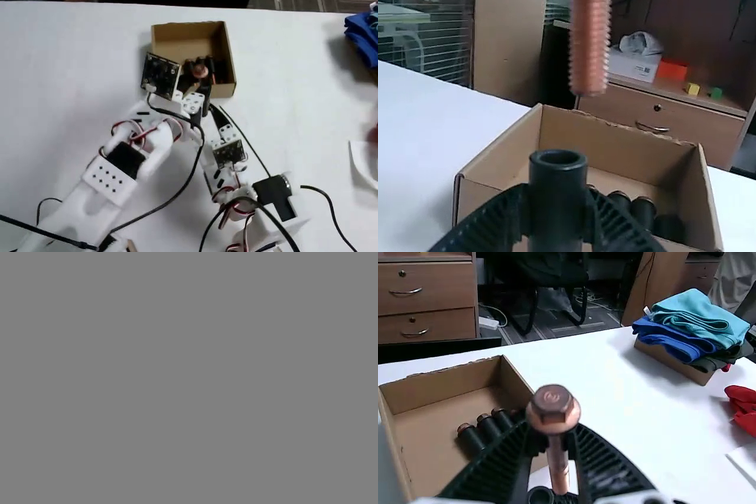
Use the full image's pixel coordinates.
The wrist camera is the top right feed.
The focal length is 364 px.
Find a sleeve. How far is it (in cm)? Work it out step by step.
Position in the image: (558, 192)
Endpoints: (530, 208), (586, 210)
Apparent size = √((586 − 530)² + (210 − 208)²) = 56 px
Actual size ≈ 1.9 cm
Distance = focal length × actual size / apparent size = 364 × 1.9 / 56 = 12.3 cm
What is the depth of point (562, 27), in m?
1.394
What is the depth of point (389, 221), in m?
0.235
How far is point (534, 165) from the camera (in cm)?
12.2
